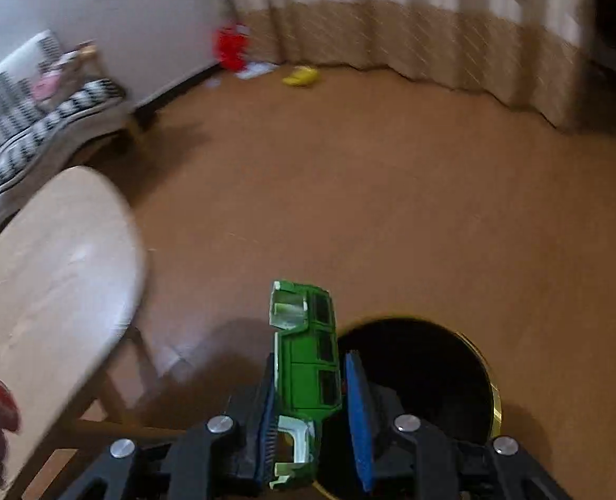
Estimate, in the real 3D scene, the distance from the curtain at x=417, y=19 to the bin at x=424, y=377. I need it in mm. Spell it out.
One thousand four hundred thirty-six millimetres
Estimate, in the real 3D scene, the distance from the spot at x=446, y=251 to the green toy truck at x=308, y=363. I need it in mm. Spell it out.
Seven hundred one millimetres
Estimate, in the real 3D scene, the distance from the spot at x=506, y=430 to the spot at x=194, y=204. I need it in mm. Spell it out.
One thousand sixty-eight millimetres
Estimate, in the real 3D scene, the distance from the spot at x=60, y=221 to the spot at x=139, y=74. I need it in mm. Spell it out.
One thousand seven hundred eighty-six millimetres
